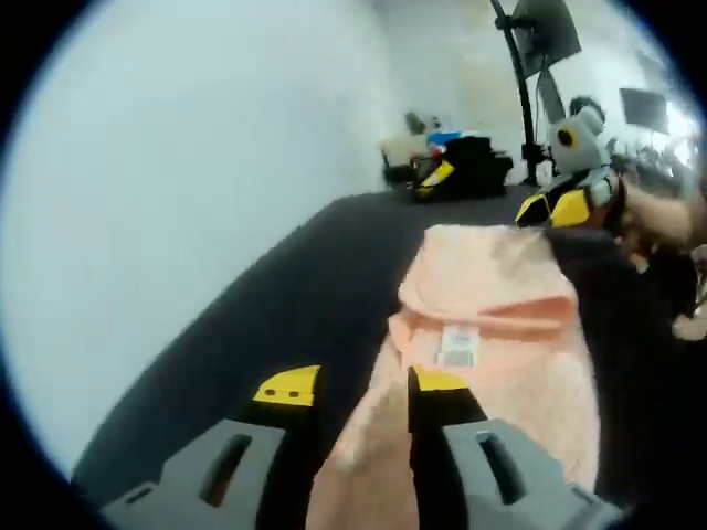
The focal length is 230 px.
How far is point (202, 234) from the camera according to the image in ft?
1.097

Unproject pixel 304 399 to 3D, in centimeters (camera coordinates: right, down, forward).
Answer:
(-2.1, 5.1, 7.8)

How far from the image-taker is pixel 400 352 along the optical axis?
0.591ft

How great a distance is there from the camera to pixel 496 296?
18.5cm

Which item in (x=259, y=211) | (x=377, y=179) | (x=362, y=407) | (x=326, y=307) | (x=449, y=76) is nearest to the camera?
(x=362, y=407)

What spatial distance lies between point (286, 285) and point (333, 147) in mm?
575

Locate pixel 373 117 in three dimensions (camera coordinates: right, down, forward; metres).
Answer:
(0.079, -0.785, 1.061)

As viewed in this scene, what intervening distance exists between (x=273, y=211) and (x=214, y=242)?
0.169 m

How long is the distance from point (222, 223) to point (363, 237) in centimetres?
26.2

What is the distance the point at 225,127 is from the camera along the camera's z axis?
0.345 m

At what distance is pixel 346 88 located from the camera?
773mm

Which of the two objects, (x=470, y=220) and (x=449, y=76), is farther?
(x=449, y=76)

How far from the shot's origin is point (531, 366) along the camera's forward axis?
0.431 feet

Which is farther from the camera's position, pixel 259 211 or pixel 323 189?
pixel 323 189

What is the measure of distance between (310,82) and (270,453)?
0.829 metres

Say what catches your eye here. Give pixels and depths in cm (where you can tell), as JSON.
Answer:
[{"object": "barcode", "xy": [457, 345], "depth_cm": 16.5}, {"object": "pole", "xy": [517, 70]}]

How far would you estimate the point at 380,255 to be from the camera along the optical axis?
0.341 metres

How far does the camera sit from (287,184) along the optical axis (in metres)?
0.533
